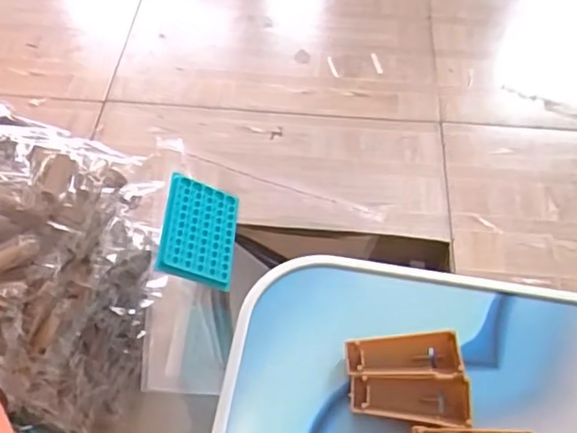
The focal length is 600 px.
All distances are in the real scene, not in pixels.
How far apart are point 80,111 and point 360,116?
1.661 feet

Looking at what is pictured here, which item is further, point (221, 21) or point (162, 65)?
point (221, 21)

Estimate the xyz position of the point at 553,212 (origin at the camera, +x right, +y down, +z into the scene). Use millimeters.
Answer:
(437, -6, 995)

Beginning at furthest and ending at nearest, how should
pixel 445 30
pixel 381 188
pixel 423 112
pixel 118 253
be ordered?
pixel 445 30 > pixel 423 112 > pixel 381 188 > pixel 118 253

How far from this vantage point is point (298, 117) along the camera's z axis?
108.3 cm

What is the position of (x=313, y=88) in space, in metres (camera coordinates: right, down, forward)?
(0.046, -0.242, 1.134)

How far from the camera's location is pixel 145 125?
3.497 feet

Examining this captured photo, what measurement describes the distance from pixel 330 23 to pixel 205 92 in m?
0.324

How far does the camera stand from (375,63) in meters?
1.170

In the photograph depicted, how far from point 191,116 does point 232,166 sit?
302mm

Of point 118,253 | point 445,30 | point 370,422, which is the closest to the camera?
point 370,422

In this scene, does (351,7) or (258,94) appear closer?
(258,94)

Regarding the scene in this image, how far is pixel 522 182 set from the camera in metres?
1.020

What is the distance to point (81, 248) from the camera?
62.6 cm

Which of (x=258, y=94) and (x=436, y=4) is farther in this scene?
(x=436, y=4)

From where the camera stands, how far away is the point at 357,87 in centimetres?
114.8

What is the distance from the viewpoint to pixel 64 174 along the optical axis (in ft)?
2.067

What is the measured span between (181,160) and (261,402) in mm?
542

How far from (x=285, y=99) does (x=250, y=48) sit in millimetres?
184

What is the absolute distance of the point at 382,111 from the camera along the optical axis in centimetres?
110.6

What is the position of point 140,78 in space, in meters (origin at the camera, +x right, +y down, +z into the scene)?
(-0.270, -0.253, 1.103)

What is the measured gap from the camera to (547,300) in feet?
0.951

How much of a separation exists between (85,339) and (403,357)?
1.730 feet
